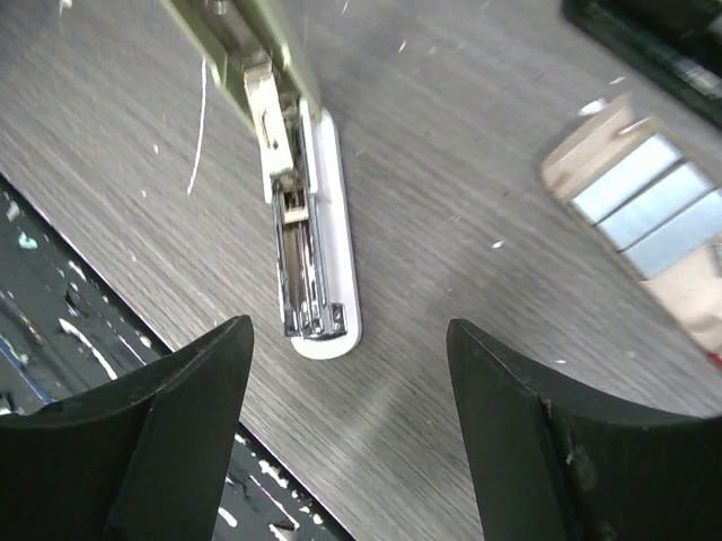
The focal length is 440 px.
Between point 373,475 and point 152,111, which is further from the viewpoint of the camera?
point 152,111

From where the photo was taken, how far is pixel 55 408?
7.5 cm

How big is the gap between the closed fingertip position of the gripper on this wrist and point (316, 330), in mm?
24

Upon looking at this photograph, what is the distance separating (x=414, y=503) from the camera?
0.172m

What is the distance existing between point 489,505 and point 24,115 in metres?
0.296

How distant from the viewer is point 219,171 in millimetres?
208

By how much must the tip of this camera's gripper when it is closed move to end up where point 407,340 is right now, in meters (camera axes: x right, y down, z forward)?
(0.023, 0.008, 0.029)

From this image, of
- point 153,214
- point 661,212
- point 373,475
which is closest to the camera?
point 661,212

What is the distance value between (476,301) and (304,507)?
111 mm

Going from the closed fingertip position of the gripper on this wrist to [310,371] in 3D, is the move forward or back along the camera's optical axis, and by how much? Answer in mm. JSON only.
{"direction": "forward", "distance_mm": 39}

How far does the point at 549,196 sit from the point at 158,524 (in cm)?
16.1

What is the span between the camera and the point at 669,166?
0.152m

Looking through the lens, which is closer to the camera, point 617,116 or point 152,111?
point 617,116

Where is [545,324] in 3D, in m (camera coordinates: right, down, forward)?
(0.071, 0.018, 0.165)

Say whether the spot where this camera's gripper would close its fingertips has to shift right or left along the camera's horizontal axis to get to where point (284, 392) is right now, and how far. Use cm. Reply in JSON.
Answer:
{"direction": "left", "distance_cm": 2.8}

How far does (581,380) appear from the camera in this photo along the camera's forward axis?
16.0cm

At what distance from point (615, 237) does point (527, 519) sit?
0.110 metres

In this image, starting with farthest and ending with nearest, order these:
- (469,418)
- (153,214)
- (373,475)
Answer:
(153,214), (373,475), (469,418)

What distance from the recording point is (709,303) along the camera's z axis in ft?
0.494

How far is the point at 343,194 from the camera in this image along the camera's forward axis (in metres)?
0.188

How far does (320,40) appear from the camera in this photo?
20.0cm

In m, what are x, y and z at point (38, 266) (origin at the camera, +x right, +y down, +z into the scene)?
(-0.167, -0.005, 0.232)

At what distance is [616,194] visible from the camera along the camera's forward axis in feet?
0.508

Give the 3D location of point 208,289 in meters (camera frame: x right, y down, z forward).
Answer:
(-0.068, 0.006, 0.204)

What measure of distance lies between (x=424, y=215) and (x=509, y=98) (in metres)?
0.057

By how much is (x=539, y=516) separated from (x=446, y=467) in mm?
98
